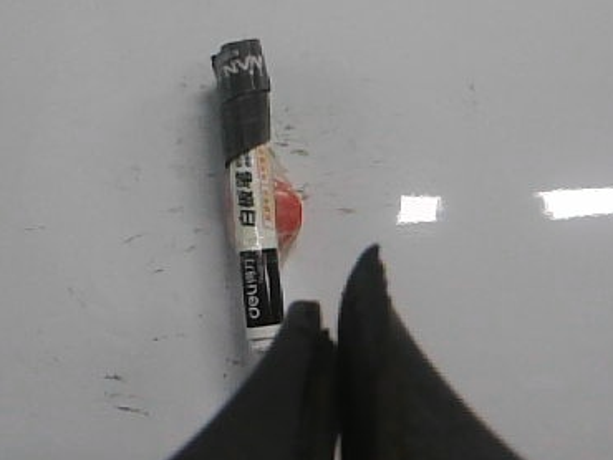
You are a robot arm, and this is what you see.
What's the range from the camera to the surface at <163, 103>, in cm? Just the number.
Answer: 33.4
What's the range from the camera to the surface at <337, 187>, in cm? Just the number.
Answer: 32.9
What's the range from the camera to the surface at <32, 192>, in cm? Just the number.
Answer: 33.4
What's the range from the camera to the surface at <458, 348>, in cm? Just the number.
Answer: 32.3
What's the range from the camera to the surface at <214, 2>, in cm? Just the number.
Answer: 33.5
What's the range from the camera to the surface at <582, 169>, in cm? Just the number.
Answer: 32.3
